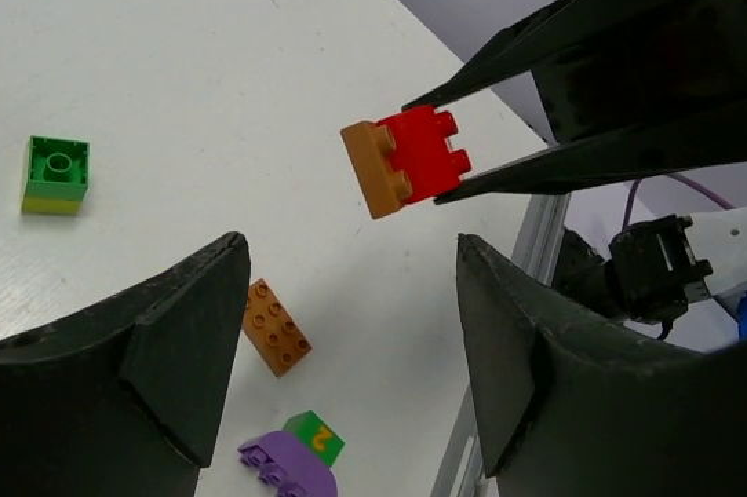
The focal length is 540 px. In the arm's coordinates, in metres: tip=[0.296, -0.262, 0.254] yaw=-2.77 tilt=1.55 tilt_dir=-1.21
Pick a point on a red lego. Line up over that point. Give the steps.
Red lego: at (422, 131)
Going straight down, the gripper lands at: (132, 426)
Gap right in the picture ≈ 0.029 m
Gap up in the picture ≈ 0.058 m
Picture right, in the arm's axes = (cos(yaw), sin(yaw)) = (cos(-2.77), sin(-2.77)) = (-0.932, -0.363)
Picture up, in the arm's axes = (-sin(yaw), cos(yaw)) = (0.363, -0.932)
Move = gap right · picture right + gap up · picture up = 0.029 · (-0.932, -0.363) + 0.058 · (0.363, -0.932) = (-0.006, -0.065) m
New position = tip + move = (0.296, -0.262) + (-0.006, -0.065) = (0.290, -0.327) m
Length of the move = √((-0.006)² + (-0.065)²) = 0.065 m
Already lined up (within 0.02 m)? 0.065 ≥ 0.02, so no
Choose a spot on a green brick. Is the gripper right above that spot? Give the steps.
Green brick: at (305, 426)
Going straight down, the gripper lands at: (132, 426)
Gap right in the picture ≈ 0.098 m
Gap up in the picture ≈ 0.009 m
Picture right, in the arm's axes = (cos(yaw), sin(yaw)) = (cos(-2.77), sin(-2.77)) = (-0.932, -0.363)
Picture up, in the arm's axes = (-sin(yaw), cos(yaw)) = (0.363, -0.932)
Move = gap right · picture right + gap up · picture up = 0.098 · (-0.932, -0.363) + 0.009 · (0.363, -0.932) = (-0.088, -0.044) m
New position = tip + move = (0.296, -0.262) + (-0.088, -0.044) = (0.208, -0.306) m
Length of the move = √((-0.088)² + (-0.044)²) = 0.098 m
Lined up (within 0.02 m)? 0.098 ≥ 0.02, so no
